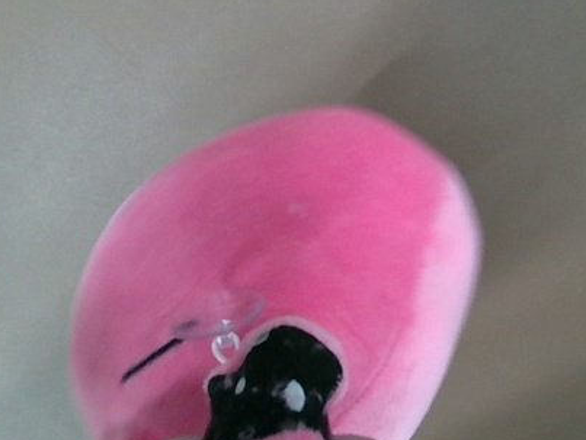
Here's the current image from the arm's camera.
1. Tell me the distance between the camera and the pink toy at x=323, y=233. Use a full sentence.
Seen from the camera, the pink toy at x=323, y=233 lies at a depth of 18.3 cm.
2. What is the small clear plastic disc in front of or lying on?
The soft pink object
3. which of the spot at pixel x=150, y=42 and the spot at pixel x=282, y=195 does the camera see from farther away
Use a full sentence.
Seen from the camera, of the spot at pixel x=150, y=42 and the spot at pixel x=282, y=195 the further one is the spot at pixel x=150, y=42.
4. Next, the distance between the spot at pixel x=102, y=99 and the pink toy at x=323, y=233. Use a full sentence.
The distance from the spot at pixel x=102, y=99 to the pink toy at x=323, y=233 is 38.1 cm.
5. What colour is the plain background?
Greyish beige
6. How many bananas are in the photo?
There are no bananas in the photo.
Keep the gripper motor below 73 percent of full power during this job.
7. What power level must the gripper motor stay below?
73 percent
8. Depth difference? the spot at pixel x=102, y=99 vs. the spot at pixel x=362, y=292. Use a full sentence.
The camera's distance to the spot at pixel x=102, y=99 is greater than its distance to the spot at pixel x=362, y=292 by 32.1 cm.
